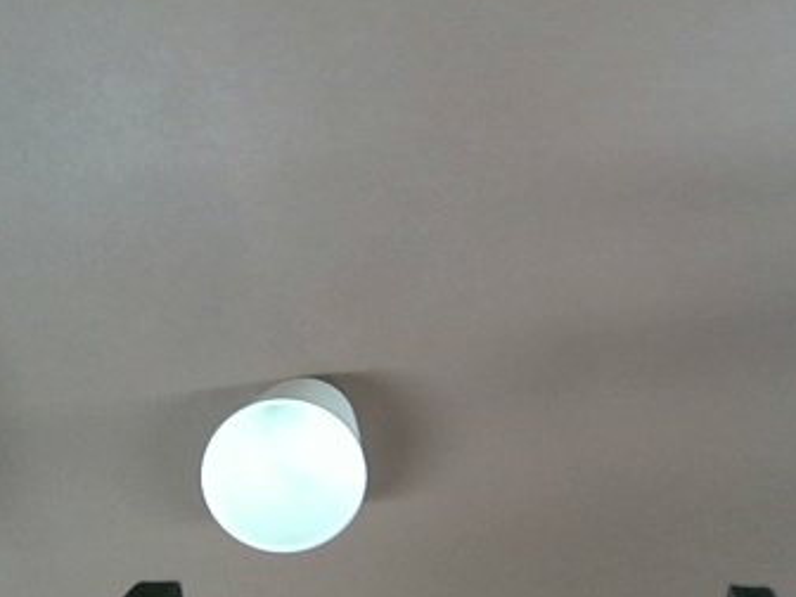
Operator: What does the round white cup measure across (meters)? A rough figure will do. Leave out the unit.
Robot: 0.08
